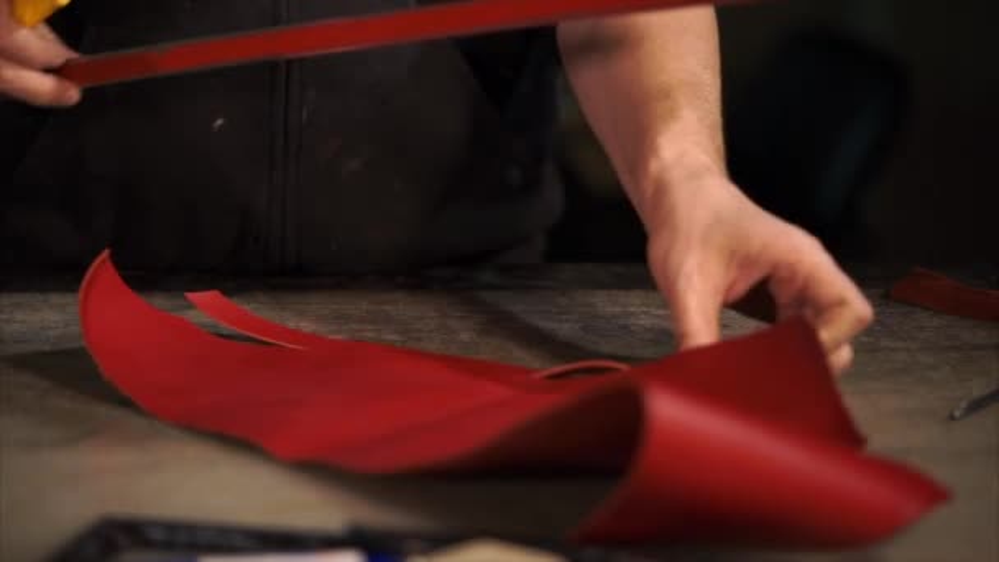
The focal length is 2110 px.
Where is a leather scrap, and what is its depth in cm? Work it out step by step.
Pixel: (506, 416)
Opposite edges: (86, 344), (947, 495)
Span in the image = √((947 - 86)² + (495 - 344)²) = 874 px
Physical span ≈ 51.0 cm
Distance = focal length × physical span / span in the image = 2110 × 51.0 / 874 = 123.1 cm
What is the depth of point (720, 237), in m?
1.428
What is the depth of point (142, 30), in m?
1.838
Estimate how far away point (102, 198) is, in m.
1.876
